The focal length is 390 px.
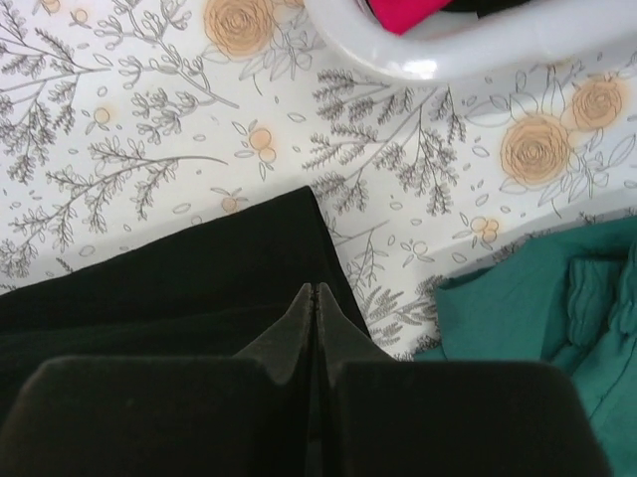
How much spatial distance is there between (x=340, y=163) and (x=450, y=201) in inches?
2.66

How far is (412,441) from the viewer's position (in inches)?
1.19

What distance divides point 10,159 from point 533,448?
293mm

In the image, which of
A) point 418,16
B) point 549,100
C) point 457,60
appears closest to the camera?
point 457,60

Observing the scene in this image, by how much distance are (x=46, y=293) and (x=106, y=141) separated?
4.05 inches

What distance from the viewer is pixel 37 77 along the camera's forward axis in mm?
223

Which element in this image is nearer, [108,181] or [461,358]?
[461,358]

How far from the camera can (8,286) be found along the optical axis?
24.5cm

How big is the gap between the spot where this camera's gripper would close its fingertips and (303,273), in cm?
8.5

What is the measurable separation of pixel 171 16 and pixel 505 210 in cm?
22.0

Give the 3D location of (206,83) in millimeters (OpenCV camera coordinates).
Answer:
(-64, -91, 221)

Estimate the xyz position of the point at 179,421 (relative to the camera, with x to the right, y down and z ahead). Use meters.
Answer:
(-0.011, 0.014, 0.031)

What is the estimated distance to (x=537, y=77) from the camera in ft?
0.706

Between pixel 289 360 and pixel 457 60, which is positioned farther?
pixel 457 60

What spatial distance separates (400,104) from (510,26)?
0.339 ft

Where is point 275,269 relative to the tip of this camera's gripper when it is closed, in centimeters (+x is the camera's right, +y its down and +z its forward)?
(-2.5, -0.3, 8.5)

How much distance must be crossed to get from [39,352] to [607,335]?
323 mm

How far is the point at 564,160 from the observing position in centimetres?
22.2

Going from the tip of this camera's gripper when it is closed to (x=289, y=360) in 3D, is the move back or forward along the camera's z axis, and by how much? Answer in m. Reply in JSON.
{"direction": "back", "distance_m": 0.072}

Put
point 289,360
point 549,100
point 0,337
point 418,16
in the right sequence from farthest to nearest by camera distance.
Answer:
point 0,337 > point 549,100 > point 418,16 > point 289,360

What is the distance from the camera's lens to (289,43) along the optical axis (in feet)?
0.710

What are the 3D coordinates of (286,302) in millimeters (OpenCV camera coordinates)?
(-20, 36, 237)

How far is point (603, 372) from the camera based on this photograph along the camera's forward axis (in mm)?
188

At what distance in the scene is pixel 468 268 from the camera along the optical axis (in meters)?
0.234

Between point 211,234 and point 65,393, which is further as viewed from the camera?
point 211,234

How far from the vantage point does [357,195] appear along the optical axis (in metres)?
0.229

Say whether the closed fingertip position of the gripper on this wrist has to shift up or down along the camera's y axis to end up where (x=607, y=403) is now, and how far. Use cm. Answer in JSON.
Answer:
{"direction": "down", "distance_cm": 6.1}
